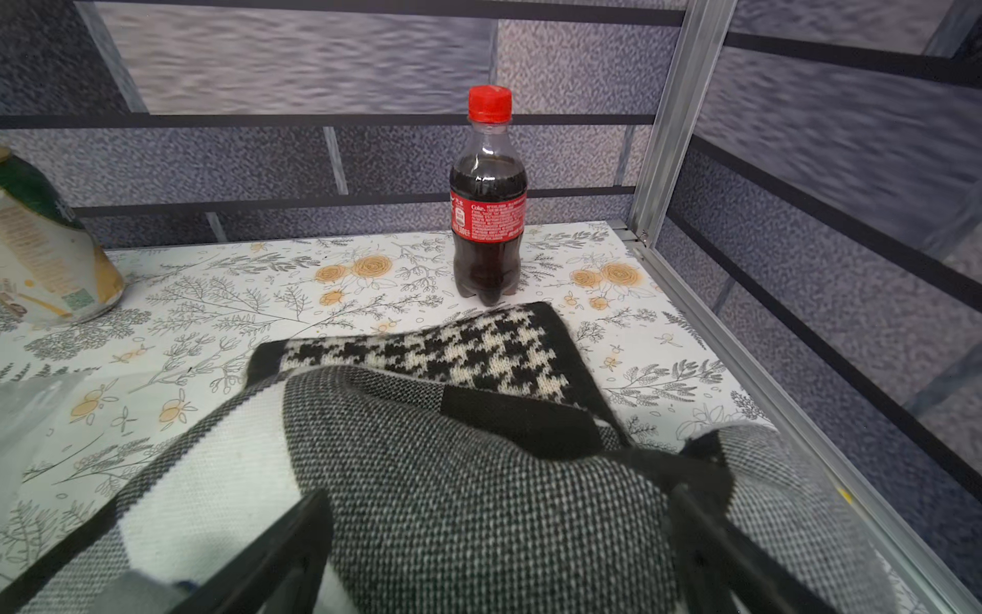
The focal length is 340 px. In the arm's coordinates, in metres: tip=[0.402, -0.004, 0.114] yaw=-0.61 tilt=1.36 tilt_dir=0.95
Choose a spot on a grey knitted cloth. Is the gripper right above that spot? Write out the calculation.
Grey knitted cloth: at (477, 479)
Spot straight below the gripper: (497, 514)
Gap right in the image ≈ -0.007 m
Gap up in the image ≈ 0.011 m
Image right, in the arm's axes = (cos(yaw), sin(yaw)) = (cos(-0.61), sin(-0.61)) = (0.820, -0.573)
Image up, in the arm's axes = (-sin(yaw), cos(yaw)) = (0.573, 0.820)
Move = gap right * image right + gap up * image up = -0.007 * (0.820, -0.573) + 0.011 * (0.573, 0.820) = (0.001, 0.013) m
Goal = tip + move = (0.402, -0.004) + (0.001, 0.013) = (0.403, 0.009) m
Length of the move = sqrt(0.001^2 + 0.013^2) = 0.013 m
Lined up (within 0.02 m)? 0.013 < 0.02, so yes
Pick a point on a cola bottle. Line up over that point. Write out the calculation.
Cola bottle: at (489, 196)
Spot straight below the gripper: (497, 514)
Gap right in the image ≈ -0.007 m
Gap up in the image ≈ 0.215 m
Image right, in the arm's axes = (cos(yaw), sin(yaw)) = (cos(-0.61), sin(-0.61)) = (0.820, -0.573)
Image up, in the arm's axes = (-sin(yaw), cos(yaw)) = (0.573, 0.820)
Move = gap right * image right + gap up * image up = -0.007 * (0.820, -0.573) + 0.215 * (0.573, 0.820) = (0.117, 0.180) m
Goal = tip + move = (0.402, -0.004) + (0.117, 0.180) = (0.519, 0.176) m
Length of the move = sqrt(0.117^2 + 0.180^2) = 0.215 m
Lined up before the move (within 0.02 m)? 0.215 >= 0.02, so no
